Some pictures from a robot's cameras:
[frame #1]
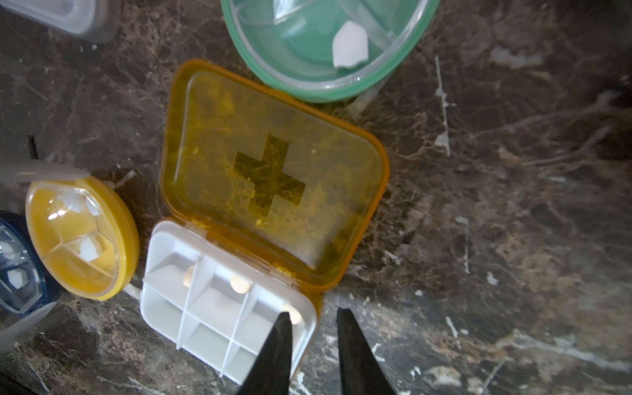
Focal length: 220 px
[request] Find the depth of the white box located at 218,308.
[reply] Depth: 11.6 cm.
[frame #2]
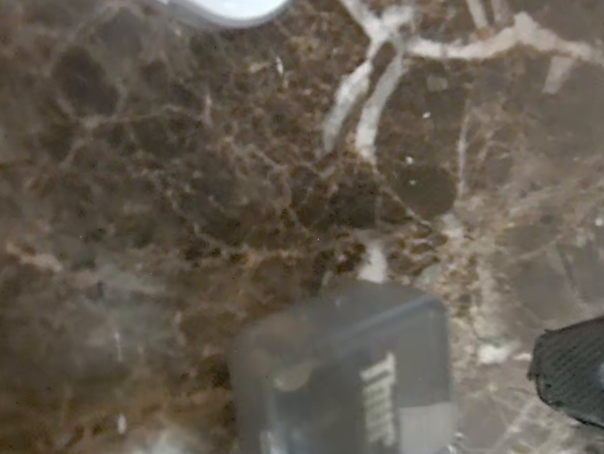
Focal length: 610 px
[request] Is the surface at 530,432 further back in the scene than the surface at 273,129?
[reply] yes
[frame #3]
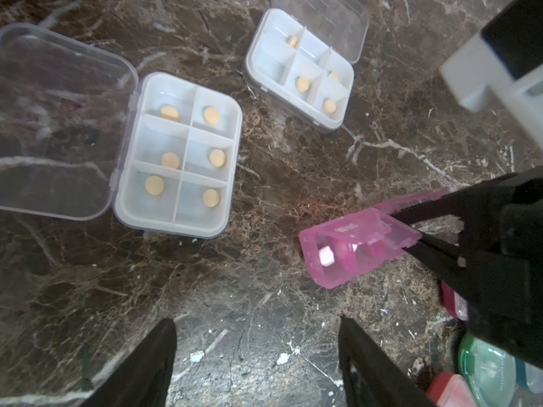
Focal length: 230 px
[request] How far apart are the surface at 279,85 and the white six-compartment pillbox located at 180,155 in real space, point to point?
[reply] 9.3 cm
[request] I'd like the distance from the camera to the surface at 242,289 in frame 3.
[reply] Its depth is about 16.4 cm.
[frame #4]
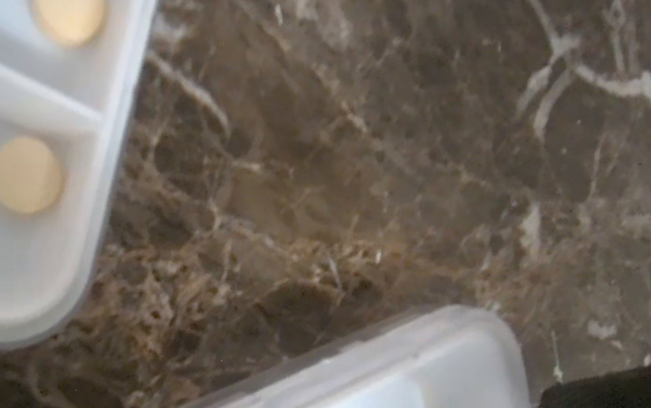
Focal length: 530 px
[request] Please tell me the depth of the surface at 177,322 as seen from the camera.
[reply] 10.1 cm or so.
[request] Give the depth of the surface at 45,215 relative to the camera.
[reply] 8.0 cm.
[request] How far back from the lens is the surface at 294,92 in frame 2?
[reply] About 11.5 cm from the camera.
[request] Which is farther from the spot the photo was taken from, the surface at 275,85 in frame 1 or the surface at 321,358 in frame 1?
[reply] the surface at 321,358 in frame 1
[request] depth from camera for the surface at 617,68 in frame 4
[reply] It's 20.1 cm away.
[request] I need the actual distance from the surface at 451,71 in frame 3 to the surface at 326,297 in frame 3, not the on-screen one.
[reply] Approximately 16.1 cm.
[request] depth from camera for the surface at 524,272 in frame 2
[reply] The camera is 16.1 cm from the surface at 524,272 in frame 2.
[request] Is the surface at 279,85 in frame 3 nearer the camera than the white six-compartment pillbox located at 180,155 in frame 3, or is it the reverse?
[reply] the white six-compartment pillbox located at 180,155 in frame 3
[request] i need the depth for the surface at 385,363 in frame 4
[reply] About 10.9 cm.
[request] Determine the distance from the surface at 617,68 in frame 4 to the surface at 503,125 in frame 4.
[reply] It's about 5.6 cm.
